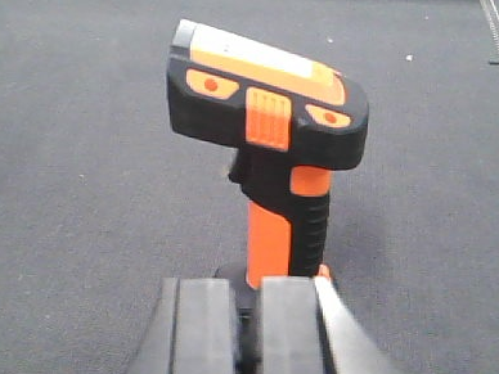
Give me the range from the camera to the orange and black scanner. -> 29.0 centimeters
